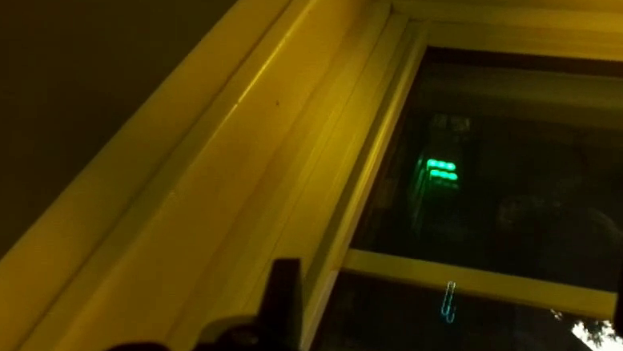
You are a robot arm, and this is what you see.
[request] Which of the point at (532, 54) and the point at (170, 109) is the camera farther from?
[reply] The point at (532, 54).
[request] Give me the range from the camera to the point at (487, 132). In centimetres, please.
[reply] About 44.1 centimeters.
[request] I want the one farther from the camera, the point at (227, 275) or the point at (577, 6).
[reply] The point at (577, 6).
